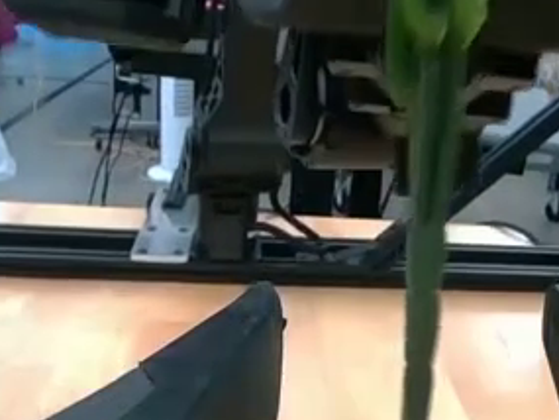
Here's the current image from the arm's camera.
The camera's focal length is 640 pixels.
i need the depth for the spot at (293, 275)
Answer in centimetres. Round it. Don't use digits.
Sixty centimetres
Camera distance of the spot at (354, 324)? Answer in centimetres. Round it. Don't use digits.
Fifty-four centimetres
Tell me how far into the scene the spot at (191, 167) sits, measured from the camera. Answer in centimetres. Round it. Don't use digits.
Fifty-six centimetres
